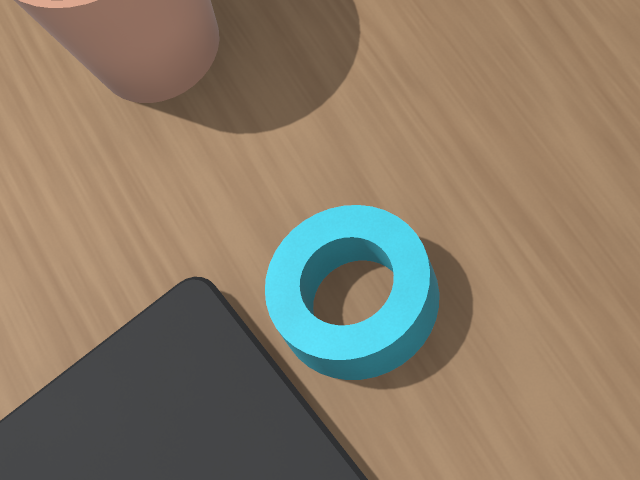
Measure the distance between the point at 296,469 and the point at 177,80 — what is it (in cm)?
16.1

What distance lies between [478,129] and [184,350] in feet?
0.427

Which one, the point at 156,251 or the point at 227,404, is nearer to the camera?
the point at 227,404

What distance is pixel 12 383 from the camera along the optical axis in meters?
0.526

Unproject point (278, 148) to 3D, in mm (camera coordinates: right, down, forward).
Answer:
(-15, -34, 542)

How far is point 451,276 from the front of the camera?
0.504m

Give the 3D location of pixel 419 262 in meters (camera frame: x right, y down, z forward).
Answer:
(0.033, 0.007, 0.487)

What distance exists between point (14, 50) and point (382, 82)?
0.154 meters

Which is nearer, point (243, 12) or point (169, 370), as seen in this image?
point (169, 370)

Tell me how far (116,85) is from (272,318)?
0.120 m

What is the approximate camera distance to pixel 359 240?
0.499 metres

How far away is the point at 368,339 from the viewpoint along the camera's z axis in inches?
18.89

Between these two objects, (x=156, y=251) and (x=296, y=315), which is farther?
(x=156, y=251)

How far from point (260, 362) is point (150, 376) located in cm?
3.9

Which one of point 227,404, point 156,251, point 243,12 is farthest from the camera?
point 243,12

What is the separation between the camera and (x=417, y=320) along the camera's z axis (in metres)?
0.481

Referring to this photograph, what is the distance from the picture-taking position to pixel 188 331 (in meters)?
0.505

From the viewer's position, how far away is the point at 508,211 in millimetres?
509

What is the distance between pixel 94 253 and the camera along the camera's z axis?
0.541 meters

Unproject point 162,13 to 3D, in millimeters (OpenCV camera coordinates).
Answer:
(-55, -79, 513)

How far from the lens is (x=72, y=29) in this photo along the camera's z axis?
19.90 inches

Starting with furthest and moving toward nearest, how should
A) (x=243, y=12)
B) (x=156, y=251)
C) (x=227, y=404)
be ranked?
(x=243, y=12), (x=156, y=251), (x=227, y=404)

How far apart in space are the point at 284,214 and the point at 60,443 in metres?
0.112
